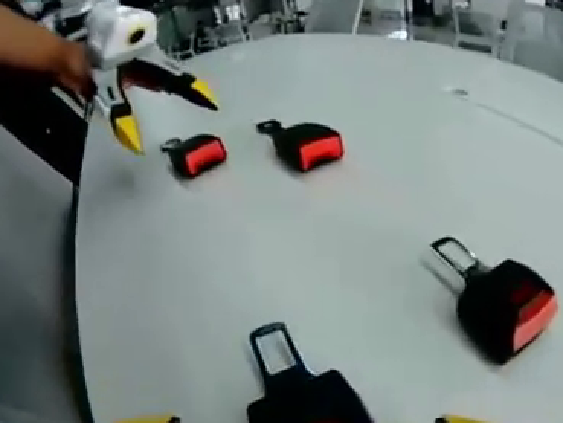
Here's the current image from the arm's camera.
Relative to the camera, the spot at pixel (409, 326) sits at a depth of 15.9 cm.
In this image, the depth of the spot at pixel (406, 277) is roughly 18.7 cm.
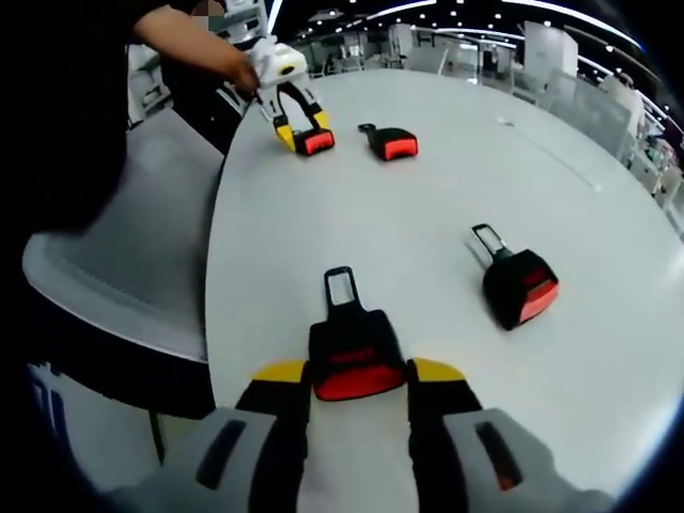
Relative to the camera, the spot at pixel (333, 125) sits at a depth of 38.4 cm.
In this image, the depth of the spot at pixel (449, 175) is roughly 23.3 cm.
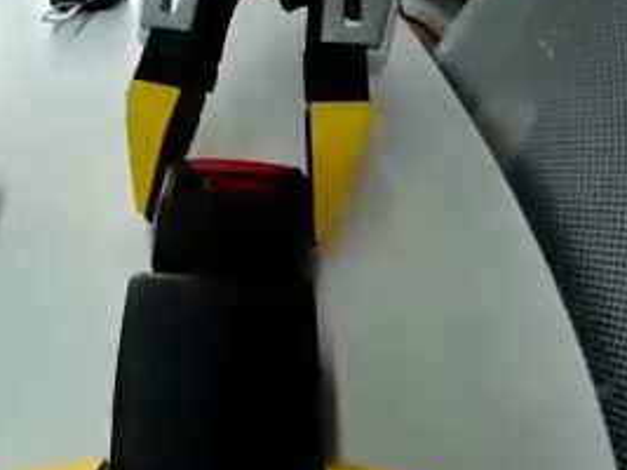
Relative to the camera, the spot at pixel (578, 15) sits at a depth of 21.9 cm.
In this image, the depth of the spot at pixel (456, 363) is roughly 15.5 cm.
